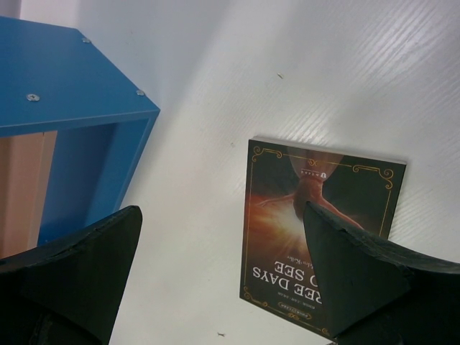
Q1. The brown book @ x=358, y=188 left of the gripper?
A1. no

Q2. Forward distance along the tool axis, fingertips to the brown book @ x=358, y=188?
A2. about 70 millimeters

